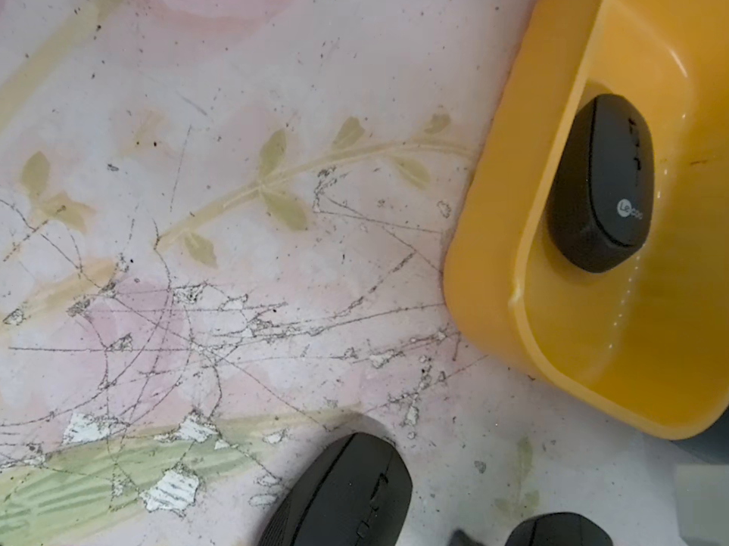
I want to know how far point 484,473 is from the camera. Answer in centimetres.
32.9 centimetres.
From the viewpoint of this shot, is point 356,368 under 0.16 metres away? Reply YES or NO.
NO.
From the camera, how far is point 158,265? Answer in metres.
0.227 metres.
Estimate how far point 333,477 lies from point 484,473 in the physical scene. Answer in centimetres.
11.5 centimetres.
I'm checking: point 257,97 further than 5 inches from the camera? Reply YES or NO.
YES.
